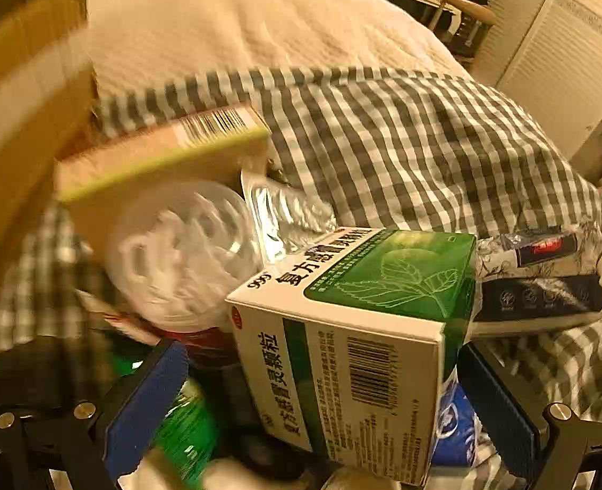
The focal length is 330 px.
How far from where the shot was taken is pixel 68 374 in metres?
0.13

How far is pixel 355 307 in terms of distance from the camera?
0.09m

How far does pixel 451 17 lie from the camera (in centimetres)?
168.9

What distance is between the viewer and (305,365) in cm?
9.9

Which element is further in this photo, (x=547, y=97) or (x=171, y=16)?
(x=547, y=97)

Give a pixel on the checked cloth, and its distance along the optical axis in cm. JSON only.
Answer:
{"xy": [414, 150], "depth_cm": 25.2}

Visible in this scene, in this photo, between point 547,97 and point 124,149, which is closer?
point 124,149

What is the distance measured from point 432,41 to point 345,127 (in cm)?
42.7

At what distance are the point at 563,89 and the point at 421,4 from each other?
3.562ft

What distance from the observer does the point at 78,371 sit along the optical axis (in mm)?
143

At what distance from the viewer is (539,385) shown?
154 mm

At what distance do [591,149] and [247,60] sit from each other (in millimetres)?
2312

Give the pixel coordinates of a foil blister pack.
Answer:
(281, 214)

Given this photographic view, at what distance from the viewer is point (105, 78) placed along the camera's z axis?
0.770 feet

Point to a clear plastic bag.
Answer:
[180, 251]

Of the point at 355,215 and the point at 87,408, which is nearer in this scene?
the point at 87,408

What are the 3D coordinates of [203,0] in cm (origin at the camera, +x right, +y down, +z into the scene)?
(-11.7, -27.8, 28.7)

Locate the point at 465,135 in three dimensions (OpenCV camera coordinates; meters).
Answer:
(0.142, -0.096, 0.248)

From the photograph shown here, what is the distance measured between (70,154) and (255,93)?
0.513 ft

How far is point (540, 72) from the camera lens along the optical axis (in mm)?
1535

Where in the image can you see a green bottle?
[186, 438]
